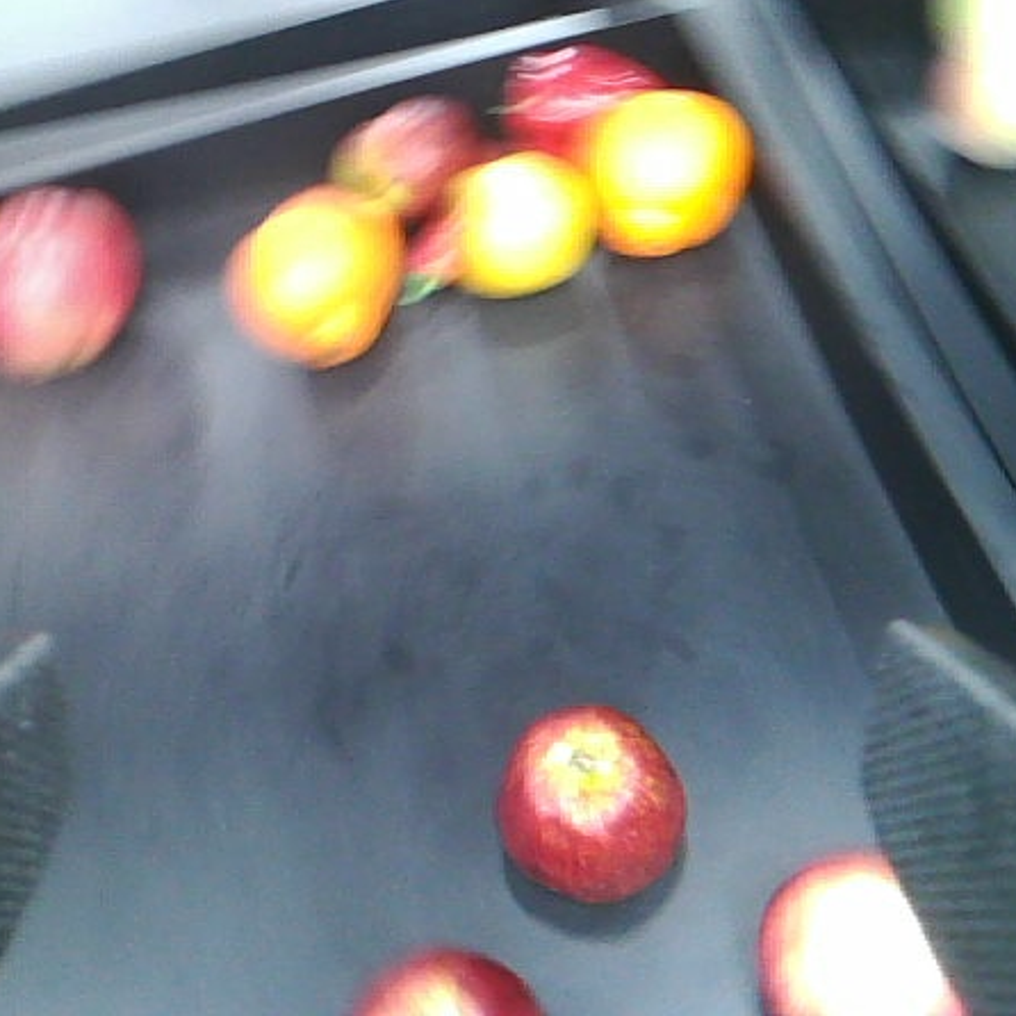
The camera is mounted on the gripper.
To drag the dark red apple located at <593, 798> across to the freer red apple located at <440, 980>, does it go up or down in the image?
Down.
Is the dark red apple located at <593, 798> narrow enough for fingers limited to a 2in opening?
No.
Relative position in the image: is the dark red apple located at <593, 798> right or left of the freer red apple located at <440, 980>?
Right.
